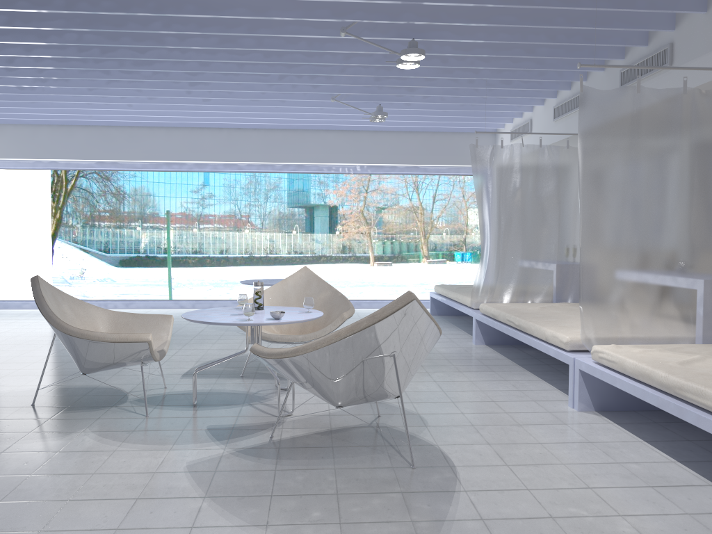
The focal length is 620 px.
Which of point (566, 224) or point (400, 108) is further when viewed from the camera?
point (400, 108)

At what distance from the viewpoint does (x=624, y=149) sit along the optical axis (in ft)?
11.6

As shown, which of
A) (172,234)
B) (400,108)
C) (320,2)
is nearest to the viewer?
(320,2)

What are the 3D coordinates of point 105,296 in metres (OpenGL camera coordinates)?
(-4.07, -0.48, -10.01)

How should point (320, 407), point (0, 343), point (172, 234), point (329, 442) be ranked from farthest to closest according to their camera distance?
point (172, 234)
point (0, 343)
point (320, 407)
point (329, 442)

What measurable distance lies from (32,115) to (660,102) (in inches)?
284

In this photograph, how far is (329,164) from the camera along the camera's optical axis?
335 inches

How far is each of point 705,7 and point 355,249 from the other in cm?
682

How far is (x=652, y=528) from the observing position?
210 cm

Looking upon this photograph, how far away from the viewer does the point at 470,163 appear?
28.0ft

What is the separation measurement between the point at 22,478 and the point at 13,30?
3.65 metres

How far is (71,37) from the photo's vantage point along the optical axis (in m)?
4.71

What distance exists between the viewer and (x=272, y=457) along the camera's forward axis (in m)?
2.75

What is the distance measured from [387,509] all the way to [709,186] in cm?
269

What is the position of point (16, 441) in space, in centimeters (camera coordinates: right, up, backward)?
(-162, -84, -295)

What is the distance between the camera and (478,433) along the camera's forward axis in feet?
10.2

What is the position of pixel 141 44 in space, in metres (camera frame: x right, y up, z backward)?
(-1.65, 1.72, -4.75)

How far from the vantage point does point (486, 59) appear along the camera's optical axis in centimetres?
529

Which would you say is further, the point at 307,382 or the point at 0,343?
the point at 0,343

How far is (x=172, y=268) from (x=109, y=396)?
21.3 ft

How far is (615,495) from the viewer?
2.37 metres

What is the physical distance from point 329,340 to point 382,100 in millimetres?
4570

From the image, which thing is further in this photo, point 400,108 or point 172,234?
point 172,234
